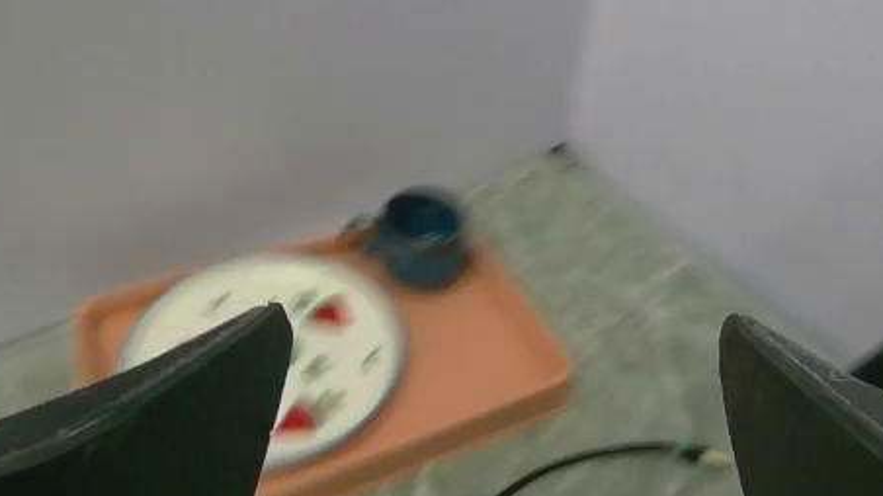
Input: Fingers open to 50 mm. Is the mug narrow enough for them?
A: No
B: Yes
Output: A
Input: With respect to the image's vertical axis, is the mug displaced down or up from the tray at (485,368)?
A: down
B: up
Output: B
